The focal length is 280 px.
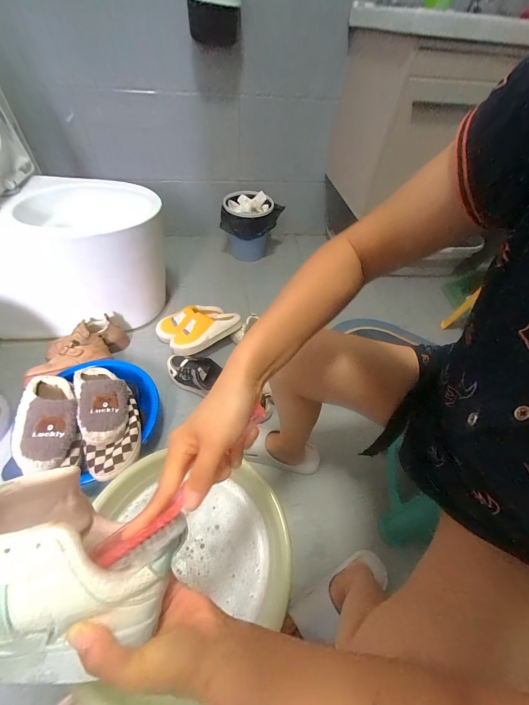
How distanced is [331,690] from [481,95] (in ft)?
4.371

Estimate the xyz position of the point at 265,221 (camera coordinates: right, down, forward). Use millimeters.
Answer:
(5, -555, 1184)

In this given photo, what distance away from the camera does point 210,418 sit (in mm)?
241

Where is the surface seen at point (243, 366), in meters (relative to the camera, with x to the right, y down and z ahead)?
(-0.019, 0.013, 0.259)

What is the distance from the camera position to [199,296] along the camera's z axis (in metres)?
1.342

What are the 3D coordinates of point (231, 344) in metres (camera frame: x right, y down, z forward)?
(-0.118, -0.028, 1.000)

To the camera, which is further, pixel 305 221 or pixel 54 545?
pixel 305 221

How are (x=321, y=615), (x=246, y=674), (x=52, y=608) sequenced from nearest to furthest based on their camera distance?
(x=52, y=608) < (x=246, y=674) < (x=321, y=615)

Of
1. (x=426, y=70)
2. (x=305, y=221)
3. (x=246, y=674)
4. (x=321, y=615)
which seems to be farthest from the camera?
(x=305, y=221)

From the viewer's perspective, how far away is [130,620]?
21.8cm

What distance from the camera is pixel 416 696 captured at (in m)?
0.207

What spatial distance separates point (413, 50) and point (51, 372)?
1.273 meters

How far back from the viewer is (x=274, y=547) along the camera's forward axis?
1.909 feet

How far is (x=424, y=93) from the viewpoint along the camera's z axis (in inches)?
30.60

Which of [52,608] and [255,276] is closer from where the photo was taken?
[52,608]

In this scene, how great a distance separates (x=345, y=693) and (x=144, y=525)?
0.656 feet

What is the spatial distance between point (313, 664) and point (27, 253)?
102.4cm

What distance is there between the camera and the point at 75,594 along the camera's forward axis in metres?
0.194

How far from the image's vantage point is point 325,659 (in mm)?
235

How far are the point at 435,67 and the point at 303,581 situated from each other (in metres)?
1.320

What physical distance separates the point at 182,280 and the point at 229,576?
1.098 meters

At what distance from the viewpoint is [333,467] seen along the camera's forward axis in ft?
2.523
